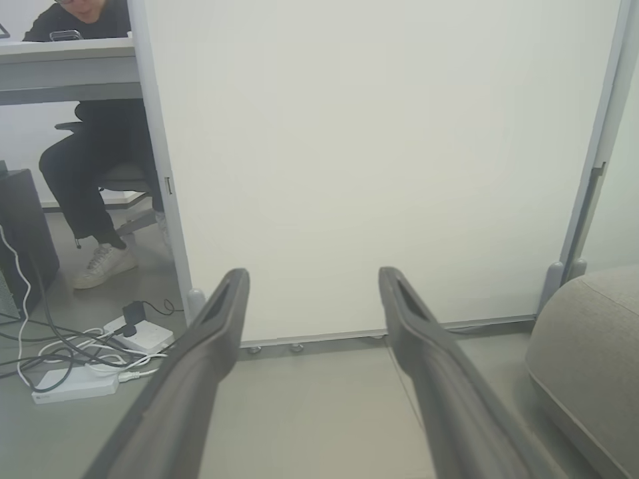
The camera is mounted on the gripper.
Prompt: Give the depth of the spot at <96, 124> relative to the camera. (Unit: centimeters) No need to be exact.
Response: 114 centimeters

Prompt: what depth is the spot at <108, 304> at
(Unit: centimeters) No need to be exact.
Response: 113 centimeters

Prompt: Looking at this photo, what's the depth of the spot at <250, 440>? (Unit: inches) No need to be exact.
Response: 25 inches

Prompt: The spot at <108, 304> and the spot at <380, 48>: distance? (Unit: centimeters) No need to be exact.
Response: 117 centimeters

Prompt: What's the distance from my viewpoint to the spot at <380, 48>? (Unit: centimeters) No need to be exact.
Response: 59 centimeters

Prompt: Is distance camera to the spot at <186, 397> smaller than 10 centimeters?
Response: yes

